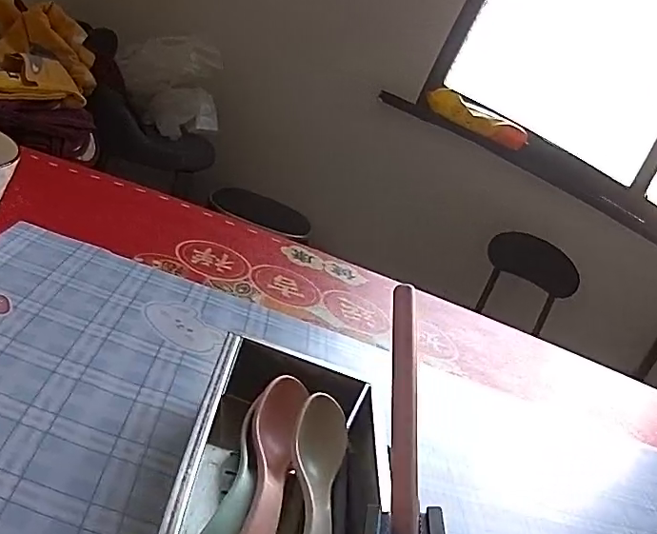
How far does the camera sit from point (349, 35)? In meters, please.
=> About 1.272 m.
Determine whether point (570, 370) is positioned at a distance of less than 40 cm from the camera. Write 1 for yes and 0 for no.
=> 0
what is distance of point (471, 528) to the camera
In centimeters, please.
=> 31.3 cm, roughly.
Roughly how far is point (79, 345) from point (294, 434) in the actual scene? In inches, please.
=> Just about 5.8 in.
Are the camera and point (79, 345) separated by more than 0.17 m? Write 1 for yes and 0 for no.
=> 1
